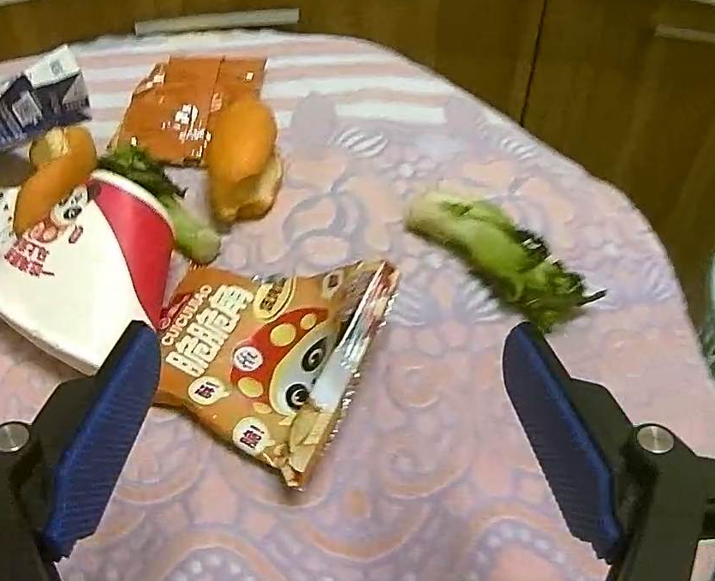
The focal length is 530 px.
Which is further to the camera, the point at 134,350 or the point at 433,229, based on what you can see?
the point at 433,229

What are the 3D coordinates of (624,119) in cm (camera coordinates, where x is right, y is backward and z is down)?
(30.7, -52.1, -18.2)

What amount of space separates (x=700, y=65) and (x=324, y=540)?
601mm

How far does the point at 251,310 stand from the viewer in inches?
8.75

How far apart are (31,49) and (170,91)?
0.224 meters

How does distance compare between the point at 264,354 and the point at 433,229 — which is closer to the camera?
the point at 264,354

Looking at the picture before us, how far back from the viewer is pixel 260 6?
38.7 centimetres

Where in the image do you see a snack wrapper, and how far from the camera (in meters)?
[271,362], 0.208 meters

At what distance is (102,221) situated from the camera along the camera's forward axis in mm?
193

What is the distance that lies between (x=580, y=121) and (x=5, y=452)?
22.85 inches

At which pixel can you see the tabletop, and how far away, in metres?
(425,542), 0.166 metres

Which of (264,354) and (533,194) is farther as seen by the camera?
(533,194)

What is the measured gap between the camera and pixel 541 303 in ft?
0.723

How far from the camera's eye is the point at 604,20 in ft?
1.389

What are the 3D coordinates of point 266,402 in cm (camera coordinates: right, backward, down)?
(-3.4, -19.5, 4.3)

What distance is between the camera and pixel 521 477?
18.1 cm

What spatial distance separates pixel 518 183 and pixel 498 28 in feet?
0.756

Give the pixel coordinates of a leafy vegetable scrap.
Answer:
[502, 259]

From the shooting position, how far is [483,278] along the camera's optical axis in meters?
0.239

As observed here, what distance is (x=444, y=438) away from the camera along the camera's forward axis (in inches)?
7.52
